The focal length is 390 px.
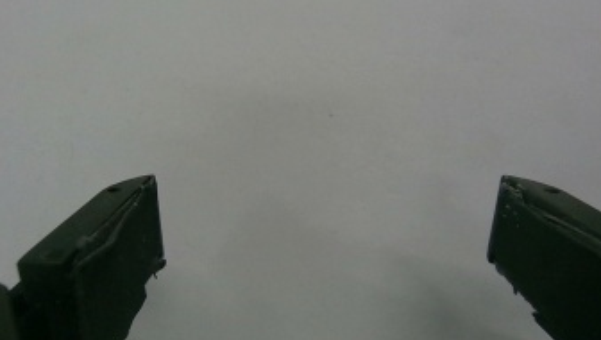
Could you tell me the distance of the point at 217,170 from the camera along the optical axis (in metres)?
0.14

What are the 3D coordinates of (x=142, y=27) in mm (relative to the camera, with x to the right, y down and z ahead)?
(-73, -66, 178)

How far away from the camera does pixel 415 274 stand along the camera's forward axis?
0.12 meters

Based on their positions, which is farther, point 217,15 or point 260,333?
point 217,15

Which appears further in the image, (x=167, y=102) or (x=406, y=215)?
(x=167, y=102)

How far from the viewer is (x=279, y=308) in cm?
11.4

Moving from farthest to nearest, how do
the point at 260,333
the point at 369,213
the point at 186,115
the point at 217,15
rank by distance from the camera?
the point at 217,15
the point at 186,115
the point at 369,213
the point at 260,333

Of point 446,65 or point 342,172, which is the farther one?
point 446,65

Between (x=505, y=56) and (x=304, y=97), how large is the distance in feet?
0.30

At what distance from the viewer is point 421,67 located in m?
0.17

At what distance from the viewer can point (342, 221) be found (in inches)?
5.08

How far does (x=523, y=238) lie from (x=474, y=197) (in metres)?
0.05

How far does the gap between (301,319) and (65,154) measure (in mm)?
104

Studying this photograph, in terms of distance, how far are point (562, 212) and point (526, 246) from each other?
1.1 cm

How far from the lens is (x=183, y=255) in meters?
0.12

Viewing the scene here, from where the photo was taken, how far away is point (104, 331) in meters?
0.07

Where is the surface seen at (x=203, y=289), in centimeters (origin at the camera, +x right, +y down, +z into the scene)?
(-2.9, 3.6, 11.6)

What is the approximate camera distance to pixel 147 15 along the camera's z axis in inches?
7.21

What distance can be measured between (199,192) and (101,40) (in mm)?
96

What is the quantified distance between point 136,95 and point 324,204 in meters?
0.09

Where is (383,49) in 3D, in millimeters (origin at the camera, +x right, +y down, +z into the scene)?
(36, -53, 172)

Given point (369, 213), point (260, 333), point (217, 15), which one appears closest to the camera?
point (260, 333)

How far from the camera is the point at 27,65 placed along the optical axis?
0.17 metres
